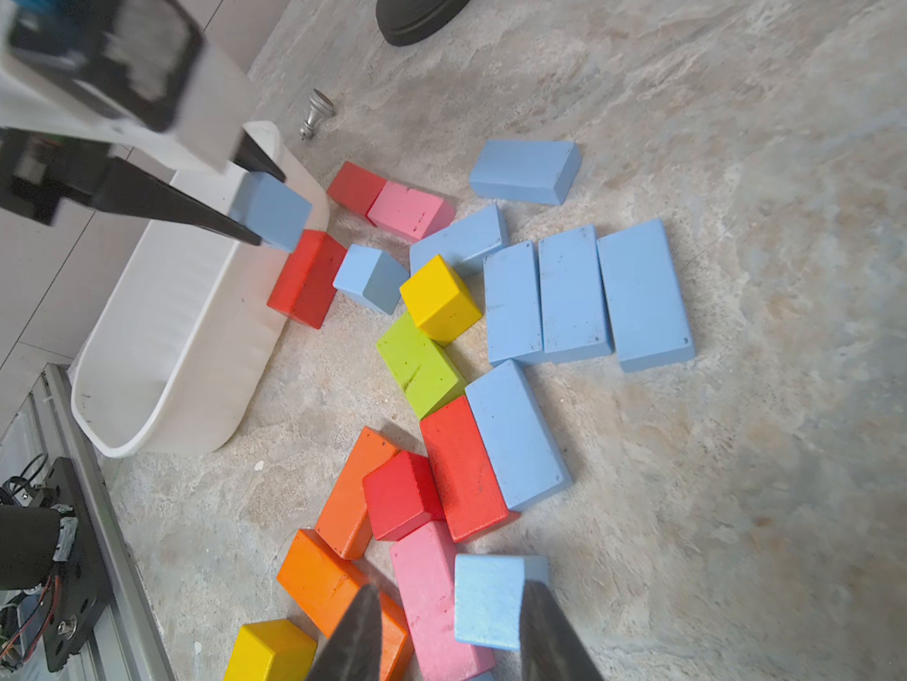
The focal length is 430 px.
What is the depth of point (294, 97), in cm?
47.8
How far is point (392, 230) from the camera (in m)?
0.297
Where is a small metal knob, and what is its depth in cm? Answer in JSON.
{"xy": [323, 109], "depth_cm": 40.5}
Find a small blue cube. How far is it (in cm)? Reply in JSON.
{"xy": [491, 576], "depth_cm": 16.8}
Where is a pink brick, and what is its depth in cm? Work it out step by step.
Location: (411, 212)
Edge pixels: (400, 236), (422, 192)
Span in pixels = √((422 − 400)² + (236 − 192)²) = 49 px
Real span ≈ 3.2 cm
Depth = focal length × real span ÷ span in pixels = 430 × 3.2 ÷ 49 = 28.1 cm
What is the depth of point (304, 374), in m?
0.310
